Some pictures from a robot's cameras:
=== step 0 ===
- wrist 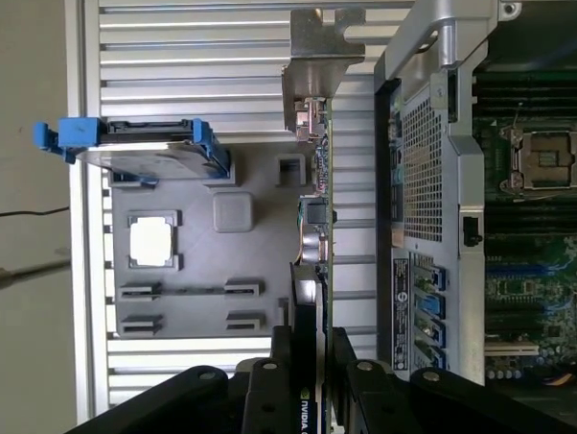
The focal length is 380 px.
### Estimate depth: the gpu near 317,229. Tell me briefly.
I'd estimate 16.1 cm.

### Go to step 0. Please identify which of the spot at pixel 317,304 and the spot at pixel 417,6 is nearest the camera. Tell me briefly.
Looks like the spot at pixel 317,304.

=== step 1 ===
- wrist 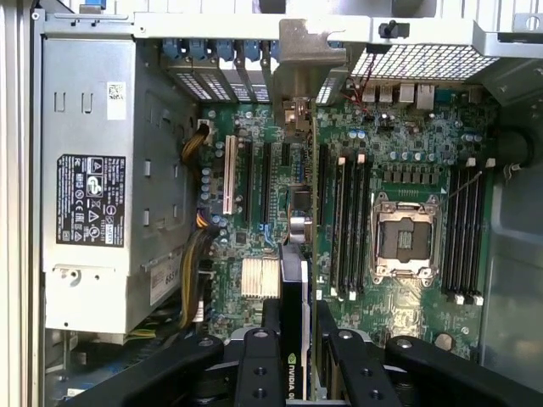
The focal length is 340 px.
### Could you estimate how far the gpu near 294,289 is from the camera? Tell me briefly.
It's roughly 13.0 cm from the lens.

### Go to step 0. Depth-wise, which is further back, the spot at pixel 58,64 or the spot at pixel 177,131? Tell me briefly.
The more distant is the spot at pixel 58,64.

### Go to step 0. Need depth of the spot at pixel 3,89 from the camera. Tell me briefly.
It's about 125.7 cm away.

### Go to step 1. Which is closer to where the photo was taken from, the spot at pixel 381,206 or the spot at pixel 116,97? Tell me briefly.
The spot at pixel 116,97 is closer to the camera.

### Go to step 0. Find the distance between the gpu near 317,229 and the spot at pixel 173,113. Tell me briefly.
I'd say 31.0 cm.

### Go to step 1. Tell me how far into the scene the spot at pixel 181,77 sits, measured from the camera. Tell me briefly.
Depth: 29.0 cm.

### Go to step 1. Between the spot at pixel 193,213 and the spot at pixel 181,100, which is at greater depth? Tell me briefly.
The spot at pixel 193,213 is deeper.

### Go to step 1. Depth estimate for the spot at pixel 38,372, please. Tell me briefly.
I'd say 25.1 cm.

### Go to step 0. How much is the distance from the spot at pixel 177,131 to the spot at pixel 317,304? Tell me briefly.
roughly 16.9 cm

